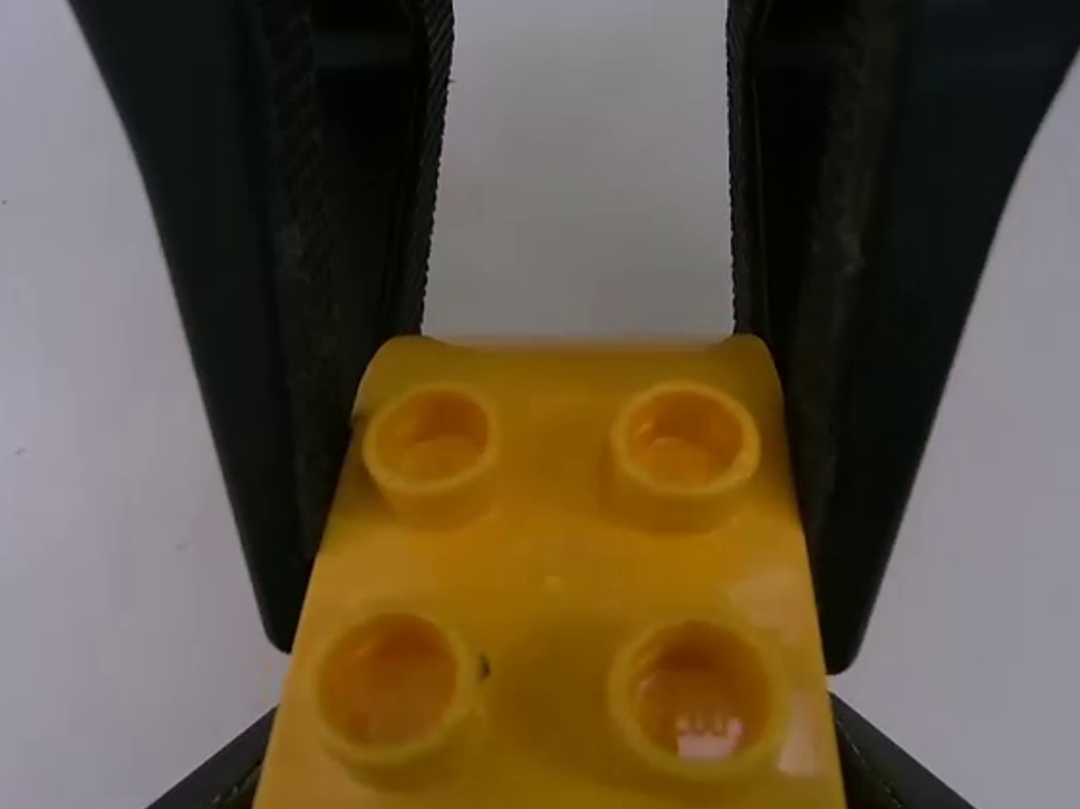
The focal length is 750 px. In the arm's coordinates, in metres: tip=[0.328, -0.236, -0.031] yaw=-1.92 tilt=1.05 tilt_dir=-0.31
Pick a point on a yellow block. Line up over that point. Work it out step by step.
Yellow block: pixel (559, 577)
Spot straight below the gripper: (549, 738)
Offset right in the image ≈ 0.003 m
Offset up in the image ≈ -0.002 m
Image right, in the arm's axes = (cos(yaw), sin(yaw)) = (cos(-1.92), sin(-1.92)) = (-0.342, -0.940)
Image up, in the arm's axes = (-sin(yaw), cos(yaw)) = (0.940, -0.342)
Move = offset right × image right + offset up × image up = 0.003 × (-0.342, -0.940) + (-0.002) × (0.940, -0.342) = (-0.003, -0.002) m
Target = tip + move = (0.328, -0.236) + (-0.003, -0.002) = (0.325, -0.238) m
Length of the move = √((-0.003)² + (-0.002)²) = 0.004 m
Lined up already (within 0.02 m)? 0.004 < 0.02, so yes
